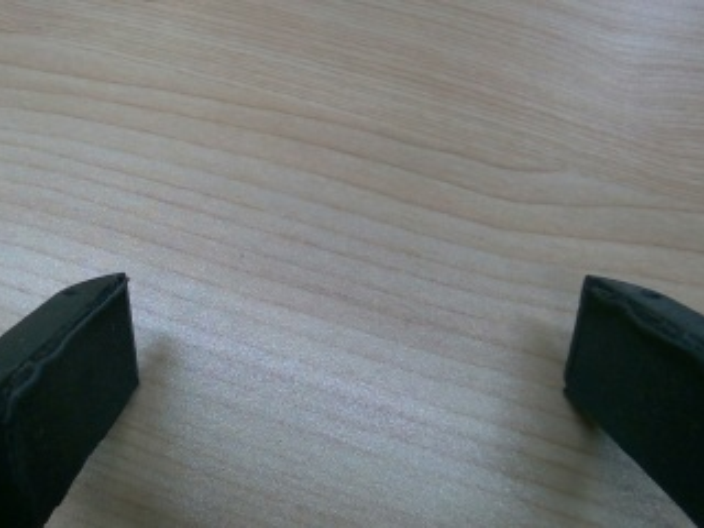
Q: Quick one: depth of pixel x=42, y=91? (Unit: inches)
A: 5.1 in
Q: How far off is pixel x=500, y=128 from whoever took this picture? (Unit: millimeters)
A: 133 mm
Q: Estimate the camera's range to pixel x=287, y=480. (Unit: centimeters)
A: 9.1 cm
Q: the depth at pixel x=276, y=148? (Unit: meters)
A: 0.125 m
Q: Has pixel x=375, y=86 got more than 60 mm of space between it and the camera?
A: yes
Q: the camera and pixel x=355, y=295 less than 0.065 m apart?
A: no
